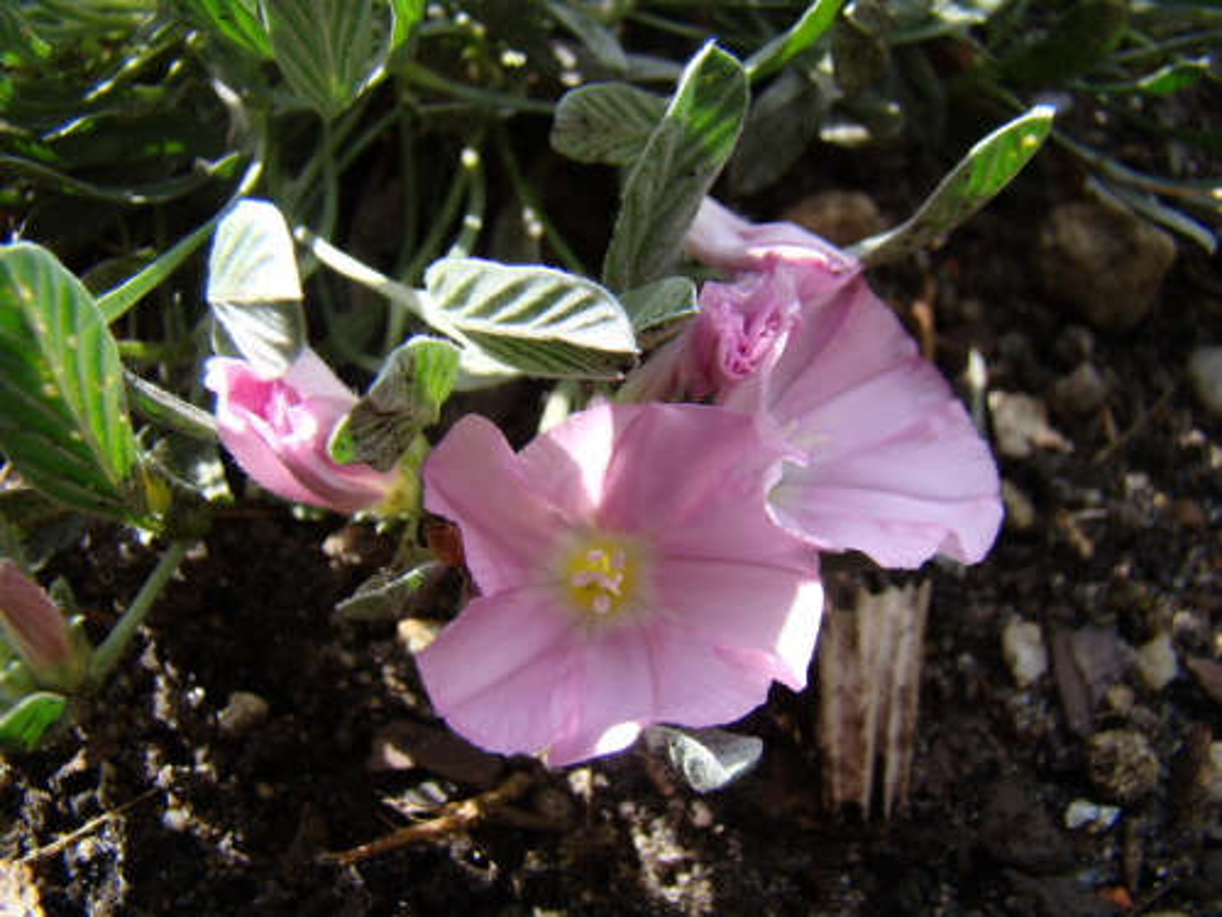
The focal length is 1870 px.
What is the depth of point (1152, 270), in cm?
24.0
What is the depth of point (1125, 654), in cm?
21.8
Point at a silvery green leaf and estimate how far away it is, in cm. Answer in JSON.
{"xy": [678, 169], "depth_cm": 18.0}
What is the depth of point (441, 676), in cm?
17.2
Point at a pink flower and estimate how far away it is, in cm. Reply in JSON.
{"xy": [614, 580], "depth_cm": 18.4}
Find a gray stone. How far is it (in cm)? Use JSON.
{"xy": [1103, 262], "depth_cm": 24.1}
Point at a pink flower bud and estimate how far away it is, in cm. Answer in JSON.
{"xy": [292, 434], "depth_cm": 16.7}
